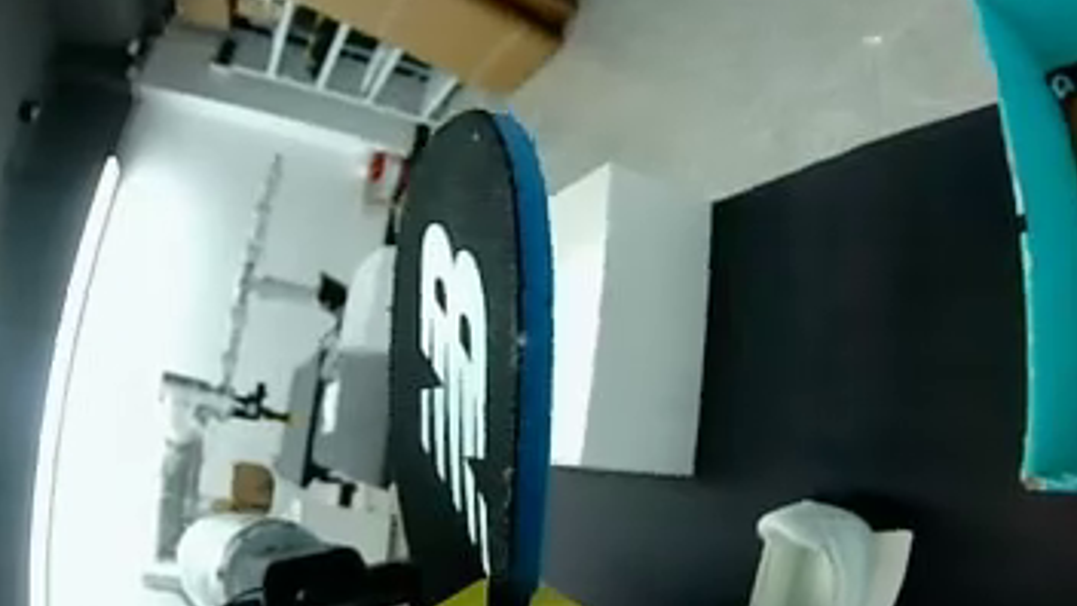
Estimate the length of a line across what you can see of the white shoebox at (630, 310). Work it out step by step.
Physical span ≈ 29.8 cm
Endpoints: (630, 172), (630, 469)
Span in the image = 469 − 172 = 297 px
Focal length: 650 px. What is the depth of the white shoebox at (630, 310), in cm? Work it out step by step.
Distance from the camera = focal length × physical span / span in the image = 650 × 29.8 / 297 = 65.2 cm
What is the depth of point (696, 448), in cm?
65.0
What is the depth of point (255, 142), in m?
4.70
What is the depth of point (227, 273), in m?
4.56
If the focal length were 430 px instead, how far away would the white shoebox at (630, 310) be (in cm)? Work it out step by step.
Distance from the camera = focal length × physical span / span in the image = 430 × 29.8 / 297 = 43.1 cm
